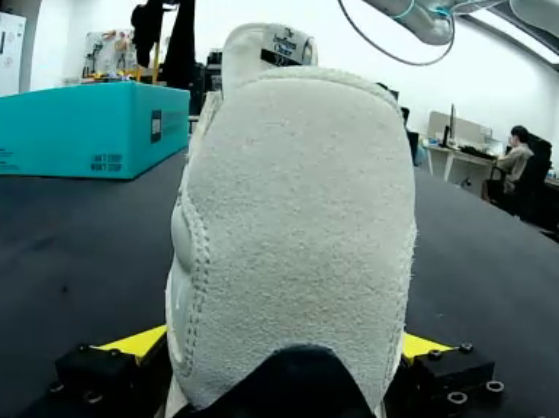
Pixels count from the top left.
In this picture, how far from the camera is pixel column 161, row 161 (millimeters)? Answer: 535 mm
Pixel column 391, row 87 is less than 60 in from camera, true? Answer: No
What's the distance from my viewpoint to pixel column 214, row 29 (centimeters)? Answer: 275.7 cm
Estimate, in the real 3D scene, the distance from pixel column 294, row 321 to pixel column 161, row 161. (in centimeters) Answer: 53.0 cm
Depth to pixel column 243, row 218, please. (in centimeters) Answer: 6.9 cm
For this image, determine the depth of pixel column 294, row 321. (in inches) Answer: 2.6 in
